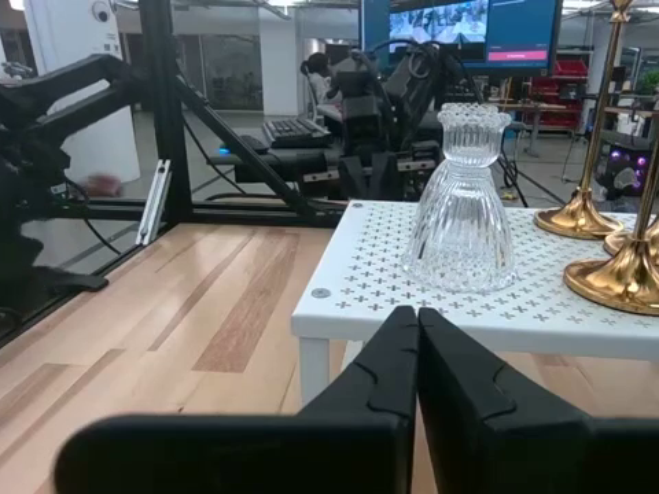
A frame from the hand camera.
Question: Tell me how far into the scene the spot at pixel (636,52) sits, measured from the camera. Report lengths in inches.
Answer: 155 inches

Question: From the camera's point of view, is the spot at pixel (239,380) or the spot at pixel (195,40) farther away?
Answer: the spot at pixel (195,40)

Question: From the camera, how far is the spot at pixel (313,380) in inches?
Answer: 9 inches

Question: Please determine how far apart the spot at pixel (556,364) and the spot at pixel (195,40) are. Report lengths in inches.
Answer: 153 inches

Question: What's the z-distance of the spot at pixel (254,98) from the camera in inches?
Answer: 147 inches

